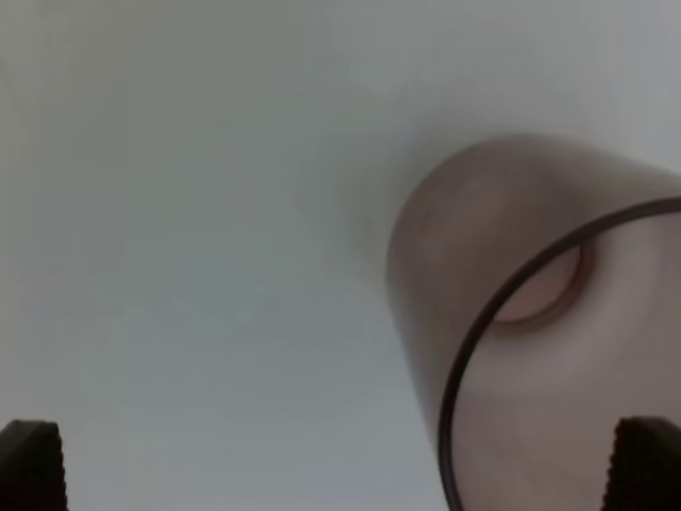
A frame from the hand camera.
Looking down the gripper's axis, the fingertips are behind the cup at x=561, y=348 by 86 millimeters.
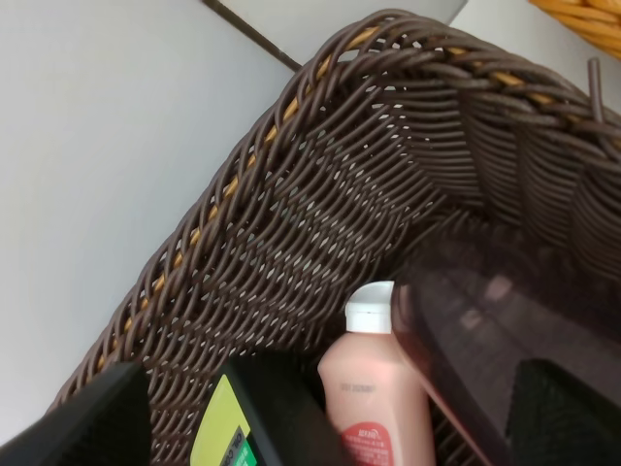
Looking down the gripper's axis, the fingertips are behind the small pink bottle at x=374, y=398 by 78 millimeters.
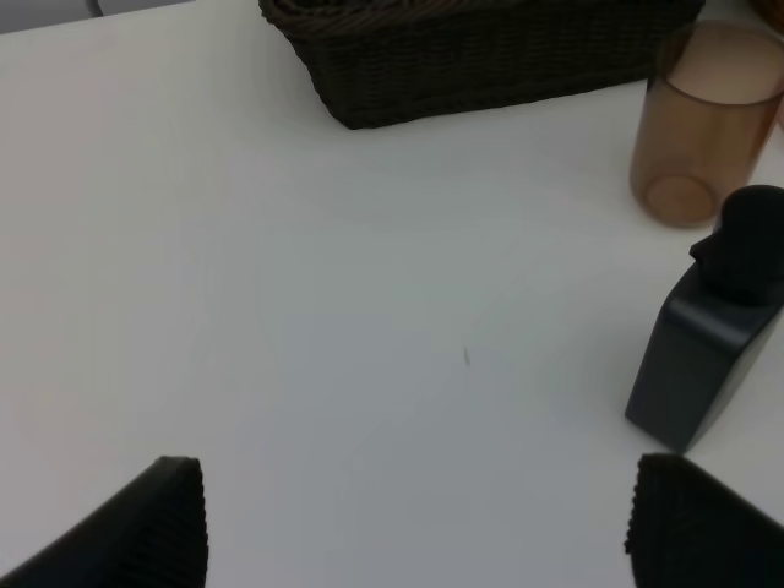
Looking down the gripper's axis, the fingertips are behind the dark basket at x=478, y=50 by 374 millimeters.
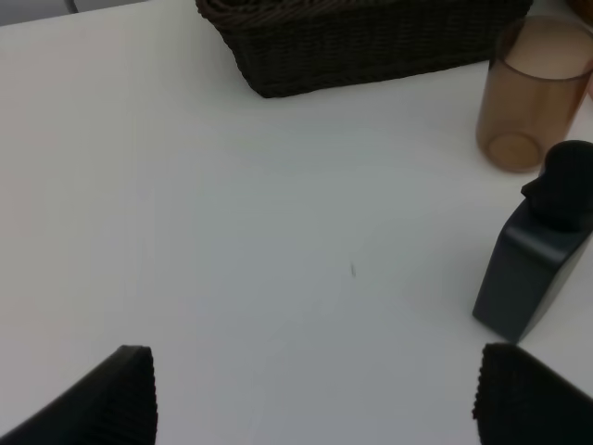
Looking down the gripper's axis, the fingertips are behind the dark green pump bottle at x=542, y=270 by 148 millimeters.
